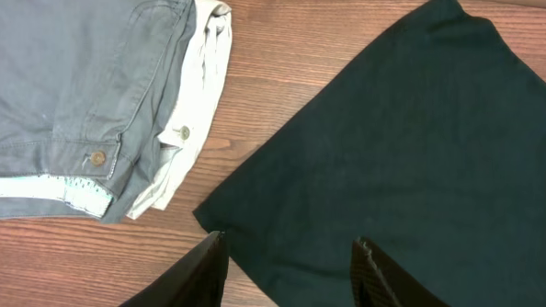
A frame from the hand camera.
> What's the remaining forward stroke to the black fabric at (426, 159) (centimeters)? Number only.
28.1
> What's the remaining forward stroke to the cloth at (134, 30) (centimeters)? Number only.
25.5
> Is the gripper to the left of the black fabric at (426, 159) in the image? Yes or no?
yes
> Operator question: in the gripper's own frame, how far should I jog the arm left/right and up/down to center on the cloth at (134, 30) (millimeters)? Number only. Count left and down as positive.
162, -41
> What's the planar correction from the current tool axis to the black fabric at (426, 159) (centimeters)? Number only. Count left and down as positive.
-18.2, 12.6
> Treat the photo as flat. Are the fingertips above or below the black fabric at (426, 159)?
below
